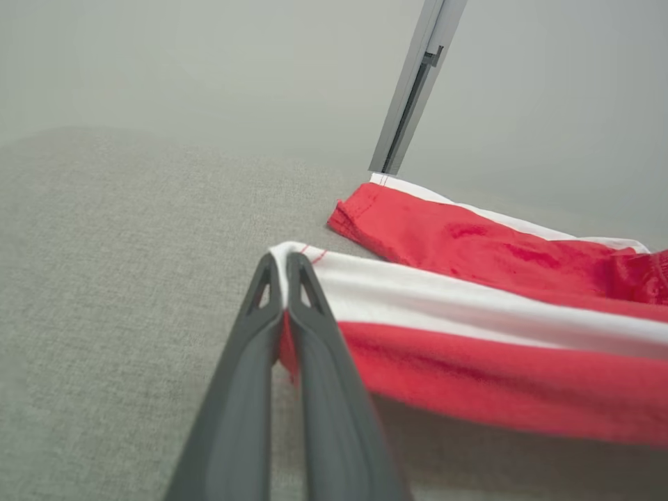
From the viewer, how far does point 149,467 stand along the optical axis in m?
0.14

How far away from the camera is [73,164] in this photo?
295 mm

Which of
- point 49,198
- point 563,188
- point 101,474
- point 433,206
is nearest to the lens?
point 101,474

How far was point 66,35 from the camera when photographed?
1.788ft

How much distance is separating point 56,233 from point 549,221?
1.587 feet

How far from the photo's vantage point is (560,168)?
29.46 inches

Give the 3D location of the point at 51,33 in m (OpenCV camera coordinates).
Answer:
(-0.517, -0.401, 0.540)

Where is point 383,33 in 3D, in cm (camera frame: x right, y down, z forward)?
(8.6, -37.9, 59.1)

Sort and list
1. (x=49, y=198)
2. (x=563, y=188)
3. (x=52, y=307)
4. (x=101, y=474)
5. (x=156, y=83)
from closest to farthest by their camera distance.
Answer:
(x=101, y=474) < (x=52, y=307) < (x=49, y=198) < (x=156, y=83) < (x=563, y=188)

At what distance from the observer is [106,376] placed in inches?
6.10

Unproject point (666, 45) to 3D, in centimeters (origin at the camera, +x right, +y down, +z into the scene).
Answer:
(58.0, -35.7, 61.2)

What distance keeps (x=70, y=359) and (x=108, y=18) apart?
2.165ft

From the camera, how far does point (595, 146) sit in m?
0.72

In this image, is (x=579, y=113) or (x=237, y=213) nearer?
(x=237, y=213)

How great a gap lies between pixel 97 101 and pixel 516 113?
0.83m

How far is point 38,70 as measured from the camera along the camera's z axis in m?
0.58

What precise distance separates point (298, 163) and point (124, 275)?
0.25m

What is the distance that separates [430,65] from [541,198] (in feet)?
1.26

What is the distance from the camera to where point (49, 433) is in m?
0.13

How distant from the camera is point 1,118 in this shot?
2.063ft

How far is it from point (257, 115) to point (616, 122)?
697 mm

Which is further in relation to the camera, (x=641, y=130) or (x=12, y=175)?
(x=641, y=130)

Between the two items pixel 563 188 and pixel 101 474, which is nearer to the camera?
pixel 101 474
